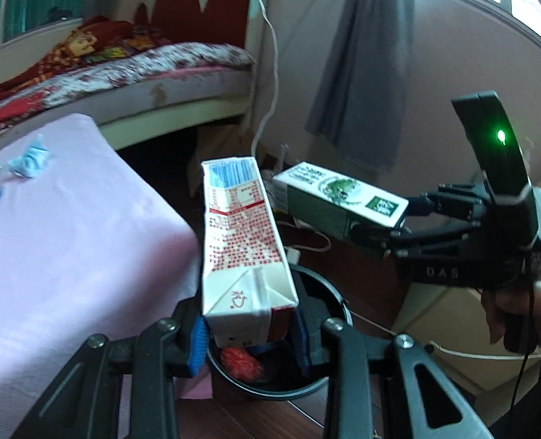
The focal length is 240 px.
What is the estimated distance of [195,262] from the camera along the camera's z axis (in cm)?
19.4

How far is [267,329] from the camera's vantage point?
0.316 feet

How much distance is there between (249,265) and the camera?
0.104 m

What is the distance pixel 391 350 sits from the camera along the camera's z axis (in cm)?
6.7

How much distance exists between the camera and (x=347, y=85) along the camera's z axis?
582mm

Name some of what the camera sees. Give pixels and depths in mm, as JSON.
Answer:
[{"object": "black bin", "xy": [318, 383], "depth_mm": 272}, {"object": "red-white carton", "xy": [243, 242], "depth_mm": 114}]

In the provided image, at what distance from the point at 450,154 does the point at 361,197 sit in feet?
2.120

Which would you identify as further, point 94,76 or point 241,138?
point 241,138

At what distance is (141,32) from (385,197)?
1.596m

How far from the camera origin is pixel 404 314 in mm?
593

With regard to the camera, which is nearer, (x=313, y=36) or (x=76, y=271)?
(x=76, y=271)

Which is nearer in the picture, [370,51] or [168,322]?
[168,322]

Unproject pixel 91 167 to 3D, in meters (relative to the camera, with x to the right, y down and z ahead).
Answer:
(-0.220, -0.065, 0.234)

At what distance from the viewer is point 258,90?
3.115 feet

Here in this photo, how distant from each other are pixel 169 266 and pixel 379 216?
17.0cm

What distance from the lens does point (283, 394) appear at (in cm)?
25.5

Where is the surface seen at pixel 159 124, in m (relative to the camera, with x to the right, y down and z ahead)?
(-0.364, -0.320, 0.700)

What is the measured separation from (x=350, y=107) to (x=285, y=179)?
500mm
